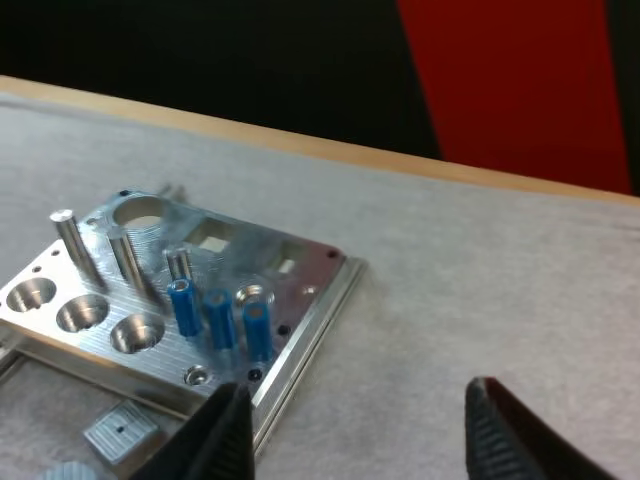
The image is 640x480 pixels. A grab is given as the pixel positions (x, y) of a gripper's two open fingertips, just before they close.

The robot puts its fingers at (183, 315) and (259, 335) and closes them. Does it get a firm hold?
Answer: No

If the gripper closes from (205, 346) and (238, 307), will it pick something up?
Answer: Yes

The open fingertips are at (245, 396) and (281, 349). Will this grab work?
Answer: No

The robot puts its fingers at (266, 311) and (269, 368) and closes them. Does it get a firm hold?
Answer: Yes

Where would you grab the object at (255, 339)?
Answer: [[243, 374], [274, 308]]

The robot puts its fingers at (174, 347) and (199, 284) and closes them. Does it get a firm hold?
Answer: Yes

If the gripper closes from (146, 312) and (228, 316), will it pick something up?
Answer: No

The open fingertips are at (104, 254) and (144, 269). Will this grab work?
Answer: Yes

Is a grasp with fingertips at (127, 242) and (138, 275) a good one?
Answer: Yes

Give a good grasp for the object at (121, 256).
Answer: [[107, 286], [140, 237]]

